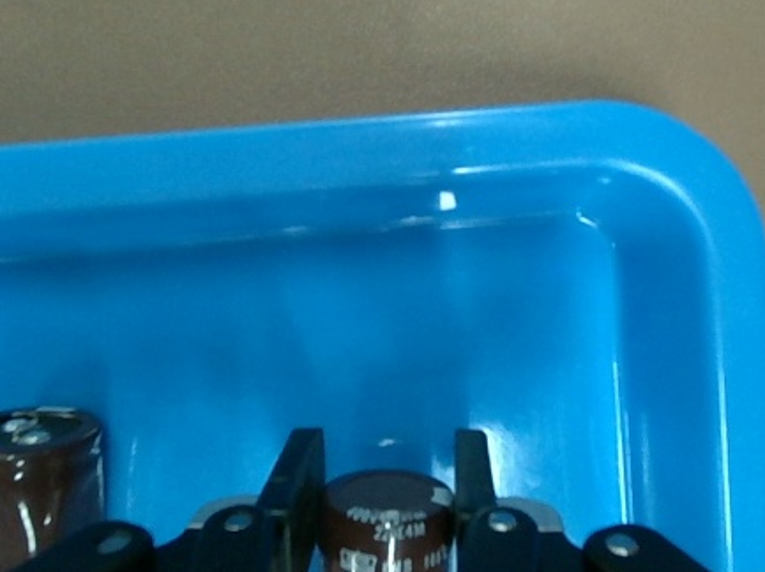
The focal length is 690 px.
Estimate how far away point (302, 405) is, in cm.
16.8
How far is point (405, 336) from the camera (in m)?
0.169
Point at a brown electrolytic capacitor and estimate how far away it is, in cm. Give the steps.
Position in the image: (386, 548)
Endpoints: (323, 559), (447, 562)
Size in the image = √((447 - 323)² + (562 - 559)²) = 124 px
Actual size ≈ 2.4 cm
Distance = focal length × actual size / size in the image = 690 × 2.4 / 124 = 13.4 cm
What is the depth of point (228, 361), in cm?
16.6
